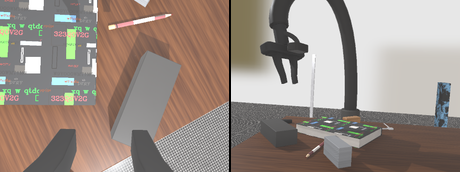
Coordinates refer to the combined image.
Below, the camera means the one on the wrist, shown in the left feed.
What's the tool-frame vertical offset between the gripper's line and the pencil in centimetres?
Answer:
up 9.7 cm
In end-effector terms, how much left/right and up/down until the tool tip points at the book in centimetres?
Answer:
left 9.1 cm, up 4.8 cm
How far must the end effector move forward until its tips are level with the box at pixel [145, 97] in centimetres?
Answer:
11.7 cm
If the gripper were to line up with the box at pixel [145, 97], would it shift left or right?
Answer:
right
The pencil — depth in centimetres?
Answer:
25.2 cm
